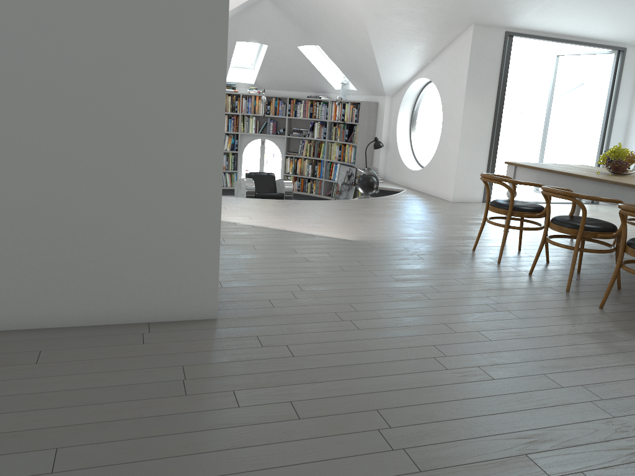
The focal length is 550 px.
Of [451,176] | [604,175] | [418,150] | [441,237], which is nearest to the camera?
[604,175]

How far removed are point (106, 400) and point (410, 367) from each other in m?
1.36

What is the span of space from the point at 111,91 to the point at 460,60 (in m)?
6.12

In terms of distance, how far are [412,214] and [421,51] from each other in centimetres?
283

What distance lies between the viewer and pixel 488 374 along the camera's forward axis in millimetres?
2626

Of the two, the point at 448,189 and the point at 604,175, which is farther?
the point at 448,189

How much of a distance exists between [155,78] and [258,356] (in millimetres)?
1439

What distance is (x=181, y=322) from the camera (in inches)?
117

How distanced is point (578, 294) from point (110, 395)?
325cm

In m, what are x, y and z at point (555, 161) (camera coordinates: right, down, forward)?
(11.98, -3.02, 27.61)

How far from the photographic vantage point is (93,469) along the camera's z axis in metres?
1.76

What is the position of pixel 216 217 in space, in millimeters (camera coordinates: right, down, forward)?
(-540, -19, 2926)

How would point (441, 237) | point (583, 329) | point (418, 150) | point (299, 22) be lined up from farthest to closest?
point (418, 150), point (299, 22), point (441, 237), point (583, 329)

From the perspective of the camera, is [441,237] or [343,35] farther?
[343,35]

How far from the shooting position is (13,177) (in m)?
2.58

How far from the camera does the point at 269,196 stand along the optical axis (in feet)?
29.7

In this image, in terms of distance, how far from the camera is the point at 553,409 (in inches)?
92.1

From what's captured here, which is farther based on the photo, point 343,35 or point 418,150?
point 418,150

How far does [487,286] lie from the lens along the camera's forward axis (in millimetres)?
4019

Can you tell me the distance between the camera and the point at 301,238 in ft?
16.6

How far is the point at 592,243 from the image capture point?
5.79 metres

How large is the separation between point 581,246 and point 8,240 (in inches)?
160

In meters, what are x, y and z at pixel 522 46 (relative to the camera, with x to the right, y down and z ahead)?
(8.16, -6.99, 21.90)
